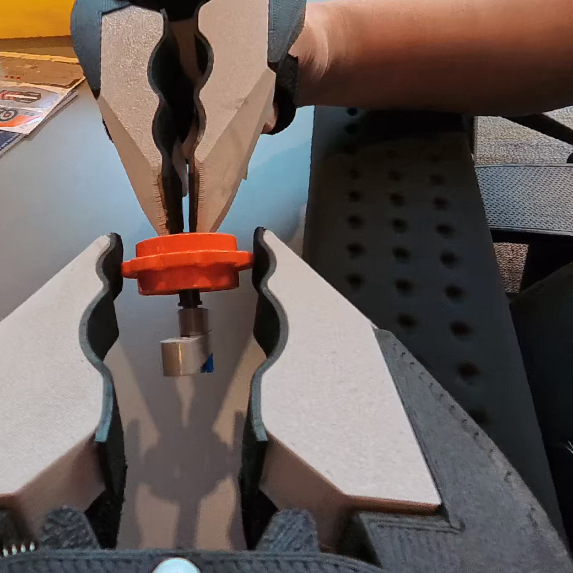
Input: I need to know which is nearer the camera, the spot at pixel (5, 167) or the spot at pixel (313, 409). Answer in a sentence.
Output: Of the spot at pixel (5, 167) and the spot at pixel (313, 409), the camera is closer to the spot at pixel (313, 409).
Input: What distance separates the spot at pixel (5, 167) from the spot at pixel (546, 269)? A rough figure will do. Answer in a sentence.
Output: Going straight from the spot at pixel (5, 167) to the spot at pixel (546, 269) covers 50 centimeters.
Input: Depth ordering question: the spot at pixel (409, 518) in front of the spot at pixel (546, 269) relative to the camera? Yes or no?
Output: yes
Input: Which one is more in the foreground, the spot at pixel (237, 503) or the spot at pixel (99, 389)? Answer in a sentence.
Output: Between the spot at pixel (237, 503) and the spot at pixel (99, 389), the lens is nearest to the spot at pixel (99, 389).
